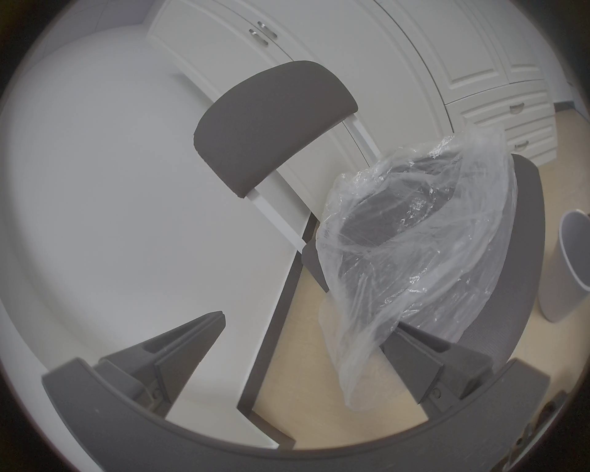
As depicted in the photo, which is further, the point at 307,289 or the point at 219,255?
the point at 307,289

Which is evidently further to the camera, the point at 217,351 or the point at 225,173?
the point at 217,351

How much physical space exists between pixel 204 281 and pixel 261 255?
329 mm

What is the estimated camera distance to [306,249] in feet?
1.15

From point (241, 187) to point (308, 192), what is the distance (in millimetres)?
579

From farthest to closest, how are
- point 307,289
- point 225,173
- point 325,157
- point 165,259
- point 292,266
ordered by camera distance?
point 292,266
point 307,289
point 325,157
point 165,259
point 225,173

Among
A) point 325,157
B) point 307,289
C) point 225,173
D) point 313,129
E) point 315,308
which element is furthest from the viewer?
point 307,289

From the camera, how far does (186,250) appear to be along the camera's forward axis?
0.57 metres

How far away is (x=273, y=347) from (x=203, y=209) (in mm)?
756

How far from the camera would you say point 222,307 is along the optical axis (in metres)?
0.61

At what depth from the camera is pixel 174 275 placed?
507 mm

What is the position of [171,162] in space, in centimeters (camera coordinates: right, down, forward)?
(-55.4, -33.4, 56.6)

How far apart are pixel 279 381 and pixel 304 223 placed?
0.99 m

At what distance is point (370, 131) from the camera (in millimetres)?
521

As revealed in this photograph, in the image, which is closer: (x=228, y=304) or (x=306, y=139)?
(x=306, y=139)

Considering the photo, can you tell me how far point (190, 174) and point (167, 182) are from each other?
0.427 feet

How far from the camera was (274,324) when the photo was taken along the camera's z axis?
2.483 ft

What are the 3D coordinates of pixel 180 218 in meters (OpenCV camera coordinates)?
(-0.477, -0.079, 0.579)

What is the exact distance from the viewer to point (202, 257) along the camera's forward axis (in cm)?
61.4

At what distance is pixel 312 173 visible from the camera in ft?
2.42

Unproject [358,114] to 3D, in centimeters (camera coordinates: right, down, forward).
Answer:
(24.8, -46.8, 49.1)

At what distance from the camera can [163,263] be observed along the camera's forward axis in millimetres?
483

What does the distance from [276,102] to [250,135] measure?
0.317 ft
